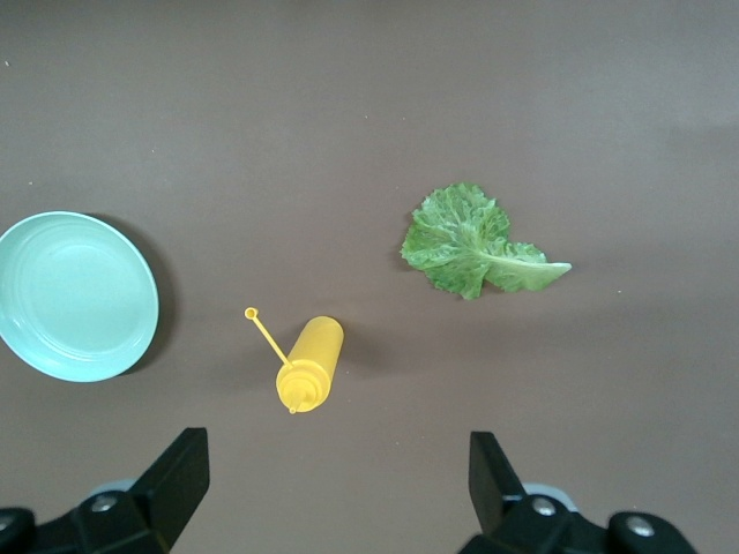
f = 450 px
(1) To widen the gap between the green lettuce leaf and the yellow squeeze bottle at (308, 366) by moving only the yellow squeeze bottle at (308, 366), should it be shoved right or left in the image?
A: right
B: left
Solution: B
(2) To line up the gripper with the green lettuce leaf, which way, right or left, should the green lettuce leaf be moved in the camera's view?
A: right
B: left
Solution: B
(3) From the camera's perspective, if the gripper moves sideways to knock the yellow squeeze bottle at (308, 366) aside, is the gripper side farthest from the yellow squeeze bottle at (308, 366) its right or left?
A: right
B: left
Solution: A
